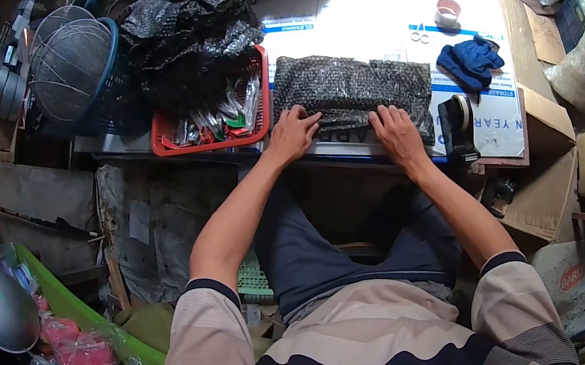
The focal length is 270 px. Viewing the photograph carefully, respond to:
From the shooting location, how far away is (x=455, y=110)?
505mm

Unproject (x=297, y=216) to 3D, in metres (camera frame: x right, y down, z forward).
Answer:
(0.010, 0.076, 0.614)

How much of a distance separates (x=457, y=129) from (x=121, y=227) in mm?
1748

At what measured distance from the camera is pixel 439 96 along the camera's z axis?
572mm

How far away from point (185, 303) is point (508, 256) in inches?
17.35

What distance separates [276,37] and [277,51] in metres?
0.051

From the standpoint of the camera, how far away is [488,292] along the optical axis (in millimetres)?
268

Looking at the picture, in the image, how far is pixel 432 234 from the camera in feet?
1.776

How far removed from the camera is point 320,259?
53.6cm

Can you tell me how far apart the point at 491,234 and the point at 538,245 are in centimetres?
69.0

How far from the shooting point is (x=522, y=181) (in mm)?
815

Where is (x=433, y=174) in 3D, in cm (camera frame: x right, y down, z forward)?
(25.3, -1.1, 44.5)

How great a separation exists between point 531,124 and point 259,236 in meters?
0.926

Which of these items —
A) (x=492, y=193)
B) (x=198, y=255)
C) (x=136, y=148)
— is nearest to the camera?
(x=198, y=255)

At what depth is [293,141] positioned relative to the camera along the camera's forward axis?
54.7 cm

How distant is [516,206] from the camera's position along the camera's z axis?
881 millimetres

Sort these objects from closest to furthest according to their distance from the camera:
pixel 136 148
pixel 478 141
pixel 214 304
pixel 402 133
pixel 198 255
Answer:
pixel 214 304, pixel 198 255, pixel 402 133, pixel 478 141, pixel 136 148

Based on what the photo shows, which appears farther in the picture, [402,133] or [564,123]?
[564,123]

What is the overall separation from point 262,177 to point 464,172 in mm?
520

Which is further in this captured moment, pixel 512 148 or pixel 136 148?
pixel 136 148

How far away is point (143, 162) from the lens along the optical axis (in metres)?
1.319

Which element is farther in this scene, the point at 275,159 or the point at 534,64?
the point at 534,64

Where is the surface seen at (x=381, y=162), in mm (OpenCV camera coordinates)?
(213, -46, 625)
